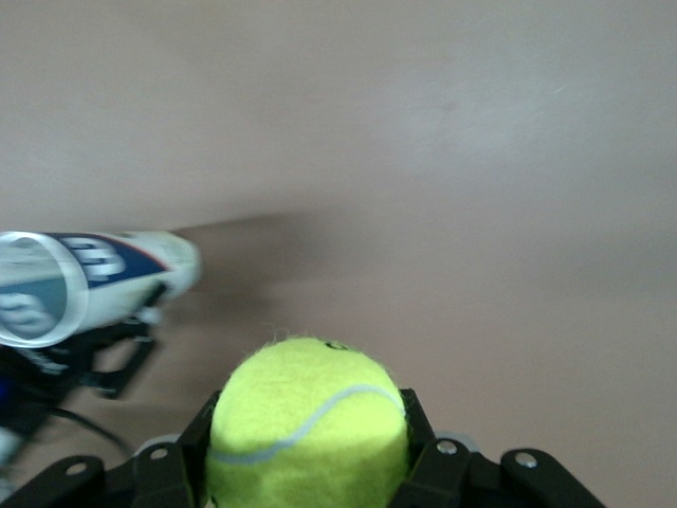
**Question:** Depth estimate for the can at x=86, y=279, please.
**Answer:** Estimated at 0.260 m.

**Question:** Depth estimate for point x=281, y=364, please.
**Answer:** Estimated at 0.125 m.

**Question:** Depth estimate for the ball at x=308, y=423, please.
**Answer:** Estimated at 0.110 m.

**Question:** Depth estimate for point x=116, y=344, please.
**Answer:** Estimated at 0.335 m.

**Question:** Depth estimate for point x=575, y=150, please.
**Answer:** Estimated at 0.430 m.

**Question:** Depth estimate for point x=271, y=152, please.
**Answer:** Estimated at 0.438 m.

